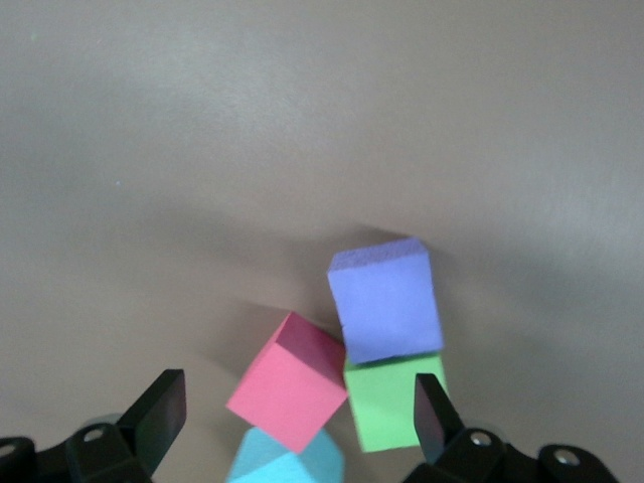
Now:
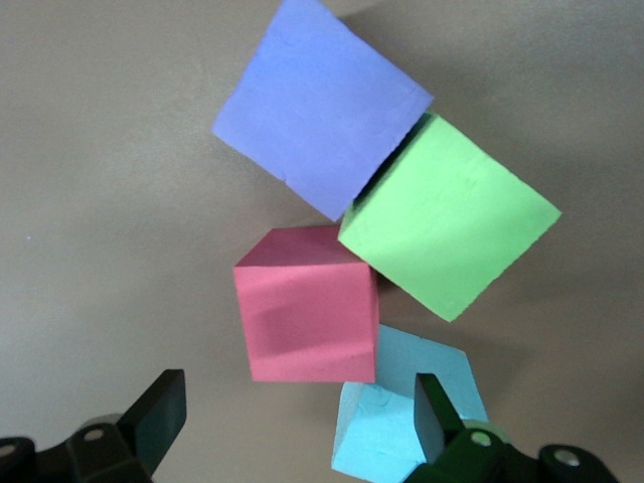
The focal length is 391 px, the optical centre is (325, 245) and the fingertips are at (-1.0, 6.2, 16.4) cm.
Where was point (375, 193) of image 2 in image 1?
[381, 368]
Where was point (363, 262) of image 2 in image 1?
[346, 392]
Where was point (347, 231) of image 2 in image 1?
[351, 372]
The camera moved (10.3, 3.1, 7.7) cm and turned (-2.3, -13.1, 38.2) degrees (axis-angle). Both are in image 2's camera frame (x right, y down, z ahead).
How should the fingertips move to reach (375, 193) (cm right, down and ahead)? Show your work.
In image 1: (381, 368)
Lens distortion: small
With the camera's turn undone = (381, 368) rotated by (2.3, 13.1, -38.2) degrees = (535, 266)
Parallax in x = 535 - 375 = 160 px
Pixels from centre = 535 - 325 = 210 px
Depth = (focal length * move right - pixels from centre * move ahead) / parallax = (391 * 10.3 - 210 * 7.7) / 160 = (4027.3 - 1617) / 160 = 2410.3 / 160 = 15.1 cm
Right of the camera = (x - centre x) * depth / focal length = (375 - 325) * 15.1 / 391 = 1.9 cm
Down from the camera = (y - centre y) * depth / focal length = (193 - 245) * 15.1 / 391 = -2.0 cm
From the fingertips = (right, down, depth) - fingertips = (1.9, -2.0, 15.1) - (-1.0, 6.2, 16.4) = (2.9, -8.2, -1.3) cm
Between the fingers? no
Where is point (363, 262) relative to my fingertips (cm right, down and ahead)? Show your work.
In image 1: (346, 392)
Lens distortion: small
With the camera's turn undone = (346, 392) rotated by (2.3, 13.1, -38.2) degrees = (519, 308)
Parallax in x = 519 - 363 = 156 px
Pixels from centre = 519 - 325 = 194 px
Depth = (focal length * move right - pixels from centre * move ahead) / parallax = (391 * 10.3 - 194 * 7.7) / 156 = (4027.3 - 1493.8) / 156 = 2533.5 / 156 = 16.2 cm
Right of the camera = (x - centre x) * depth / focal length = (363 - 325) * 16.2 / 391 = 1.6 cm
Down from the camera = (y - centre y) * depth / focal length = (262 - 245) * 16.2 / 391 = 0.7 cm
From the fingertips = (right, down, depth) - fingertips = (1.6, 0.7, 16.2) - (-1.0, 6.2, 16.4) = (2.6, -5.5, -0.2) cm
Between the fingers? no
